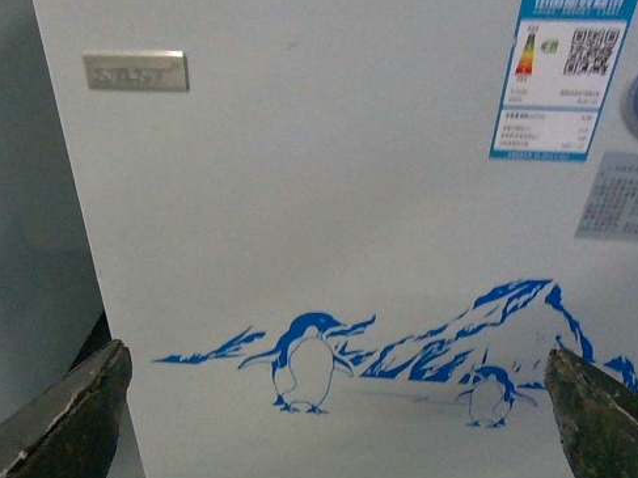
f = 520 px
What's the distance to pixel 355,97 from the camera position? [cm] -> 32.7 cm
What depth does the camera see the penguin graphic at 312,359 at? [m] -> 0.461 m
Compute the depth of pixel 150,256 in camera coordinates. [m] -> 0.410 m
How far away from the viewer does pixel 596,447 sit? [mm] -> 87 mm
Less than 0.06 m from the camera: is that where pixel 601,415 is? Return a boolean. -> false
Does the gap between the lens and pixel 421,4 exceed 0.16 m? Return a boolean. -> true
